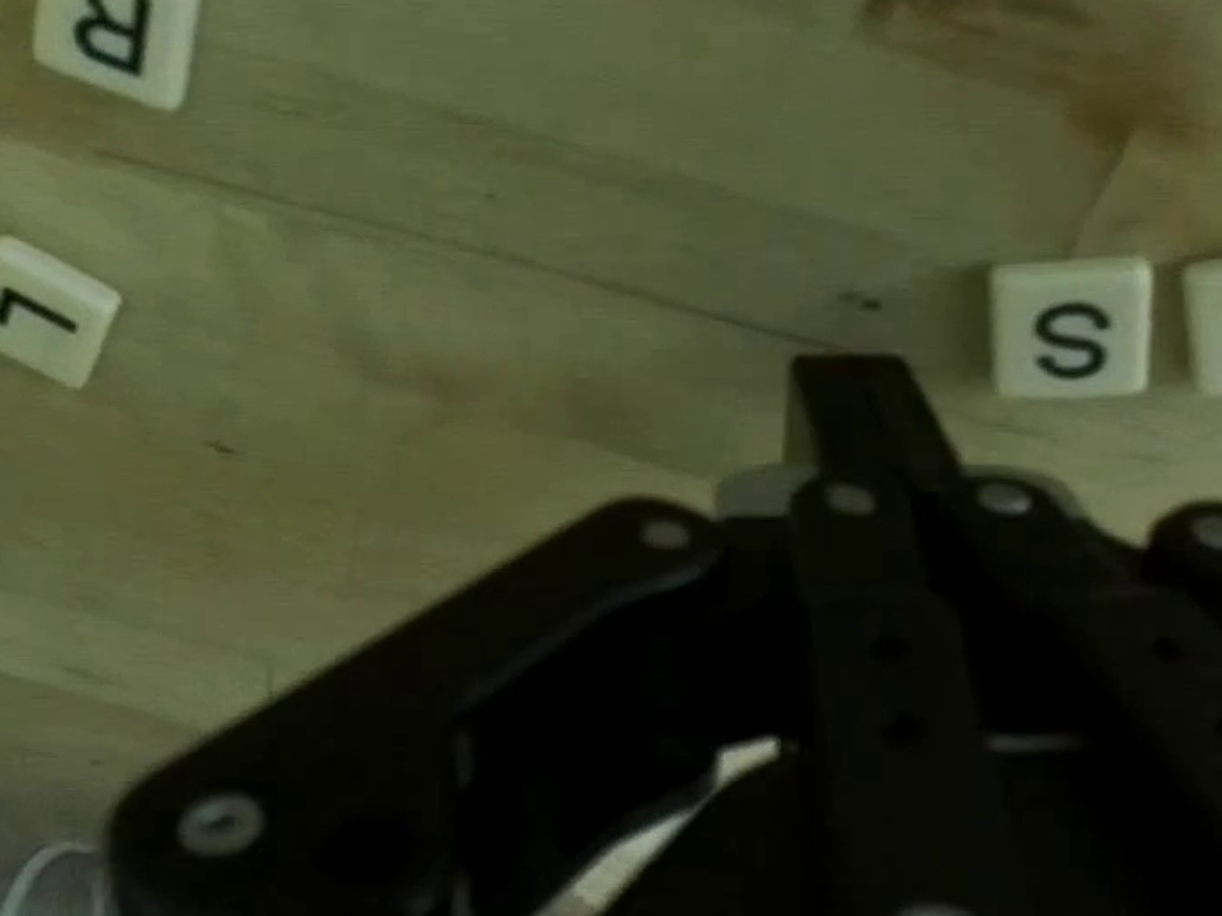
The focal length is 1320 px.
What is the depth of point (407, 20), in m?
0.16
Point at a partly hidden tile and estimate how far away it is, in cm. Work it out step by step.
Location: (1069, 303)
Opposite edges: (993, 331), (1148, 325)
Span in pixels = √((1148 - 993)² + (331 - 325)²) = 155 px
Real span ≈ 1.9 cm
Depth = focal length · real span / span in pixels = 1320 · 1.9 / 155 = 16.2 cm
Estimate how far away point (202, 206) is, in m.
0.18
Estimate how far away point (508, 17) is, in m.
0.16
